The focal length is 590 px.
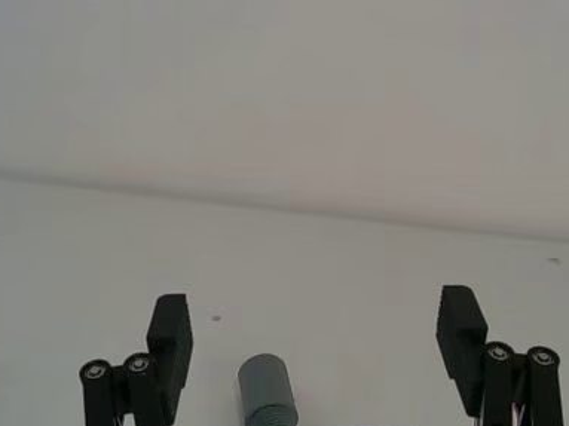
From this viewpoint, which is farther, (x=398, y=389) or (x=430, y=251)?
(x=430, y=251)

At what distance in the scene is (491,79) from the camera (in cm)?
41.4

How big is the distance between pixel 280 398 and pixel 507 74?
10.99 inches

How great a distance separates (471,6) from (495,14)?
0.017m

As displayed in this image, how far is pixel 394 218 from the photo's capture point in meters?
0.489

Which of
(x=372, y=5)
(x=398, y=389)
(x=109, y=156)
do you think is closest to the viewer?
(x=398, y=389)

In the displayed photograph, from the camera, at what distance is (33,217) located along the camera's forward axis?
18.59 inches

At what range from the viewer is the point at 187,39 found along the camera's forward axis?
0.447 metres

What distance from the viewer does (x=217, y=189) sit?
0.511m

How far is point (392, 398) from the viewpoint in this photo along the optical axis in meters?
0.316

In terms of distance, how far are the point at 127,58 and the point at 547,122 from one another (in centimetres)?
32.3

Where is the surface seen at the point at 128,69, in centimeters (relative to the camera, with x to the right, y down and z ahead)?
(-12.4, -11.5, 47.1)

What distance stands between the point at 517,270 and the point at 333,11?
22.9 cm

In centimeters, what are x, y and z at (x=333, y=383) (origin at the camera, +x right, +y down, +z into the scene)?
(2.8, 9.6, 32.4)

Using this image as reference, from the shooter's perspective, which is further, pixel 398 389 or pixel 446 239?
pixel 446 239

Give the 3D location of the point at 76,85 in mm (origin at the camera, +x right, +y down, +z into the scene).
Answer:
(-173, -106, 490)

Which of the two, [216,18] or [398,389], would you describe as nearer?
[398,389]

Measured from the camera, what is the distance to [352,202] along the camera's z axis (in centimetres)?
48.9

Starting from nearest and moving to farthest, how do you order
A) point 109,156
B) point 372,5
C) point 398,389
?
point 398,389
point 372,5
point 109,156

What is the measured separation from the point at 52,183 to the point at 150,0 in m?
0.196

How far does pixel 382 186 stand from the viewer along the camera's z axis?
47.6cm

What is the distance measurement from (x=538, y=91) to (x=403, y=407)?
245 mm

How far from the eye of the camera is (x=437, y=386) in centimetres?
32.4
